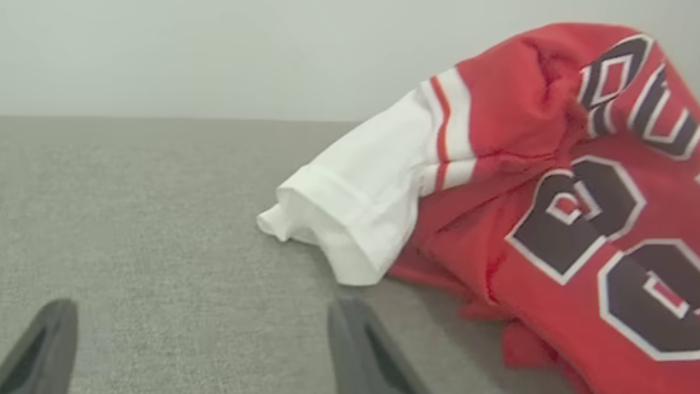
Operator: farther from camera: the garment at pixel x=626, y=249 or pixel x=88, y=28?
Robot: pixel x=88, y=28
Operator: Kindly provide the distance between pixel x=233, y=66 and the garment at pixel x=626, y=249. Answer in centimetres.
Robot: They're about 43.4 centimetres apart.
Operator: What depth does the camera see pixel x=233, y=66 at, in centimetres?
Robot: It's 61.4 centimetres away.
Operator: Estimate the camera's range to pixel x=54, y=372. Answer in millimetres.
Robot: Roughly 83 millimetres from the viewpoint.
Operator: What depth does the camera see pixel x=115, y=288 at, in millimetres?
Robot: It's roughly 251 millimetres from the lens.
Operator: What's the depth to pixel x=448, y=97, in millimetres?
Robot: That's 298 millimetres.
